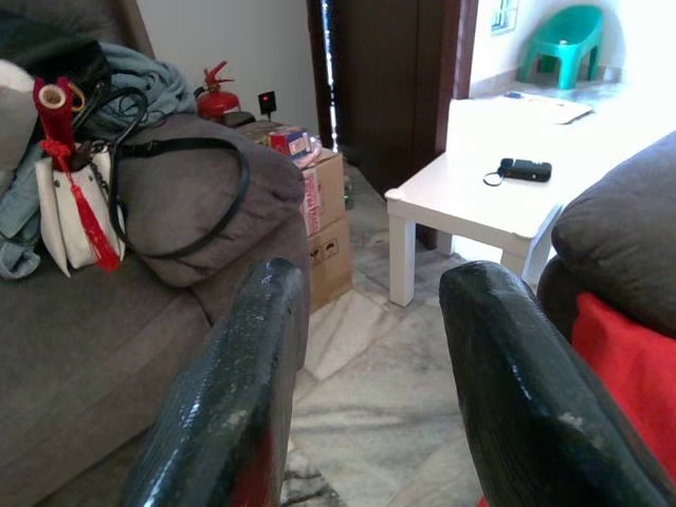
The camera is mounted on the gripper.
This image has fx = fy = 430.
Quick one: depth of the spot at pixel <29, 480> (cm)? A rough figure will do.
It's roughly 59 centimeters from the lens.

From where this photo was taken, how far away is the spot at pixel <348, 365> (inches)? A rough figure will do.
42 inches, roughly.

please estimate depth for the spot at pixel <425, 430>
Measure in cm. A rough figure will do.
Looks like 92 centimeters.

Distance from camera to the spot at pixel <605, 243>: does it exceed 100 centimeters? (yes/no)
No.

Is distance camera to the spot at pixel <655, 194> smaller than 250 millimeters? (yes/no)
No.

